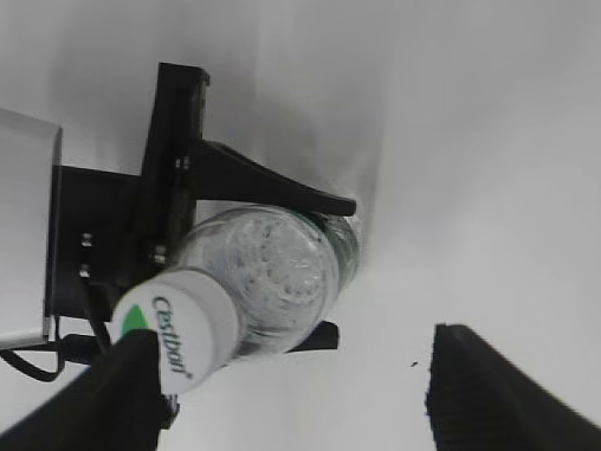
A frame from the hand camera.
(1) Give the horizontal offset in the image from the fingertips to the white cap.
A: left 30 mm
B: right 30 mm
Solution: A
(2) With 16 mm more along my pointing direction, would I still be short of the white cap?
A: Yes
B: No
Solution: A
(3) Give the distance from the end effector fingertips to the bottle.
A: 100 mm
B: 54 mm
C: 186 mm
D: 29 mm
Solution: A
